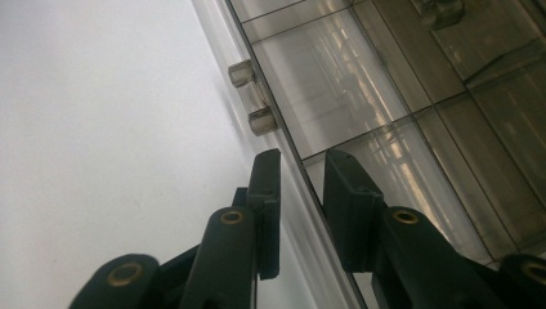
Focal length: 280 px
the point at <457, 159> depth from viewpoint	12.9 centimetres
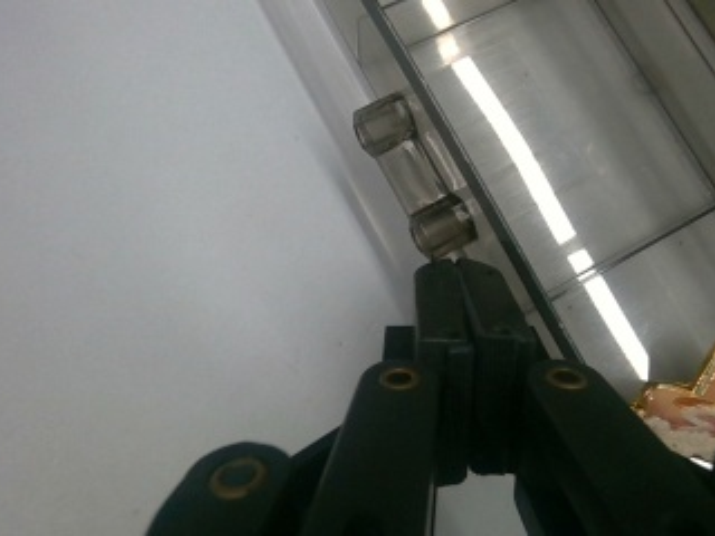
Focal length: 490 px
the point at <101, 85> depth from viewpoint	12.1 centimetres
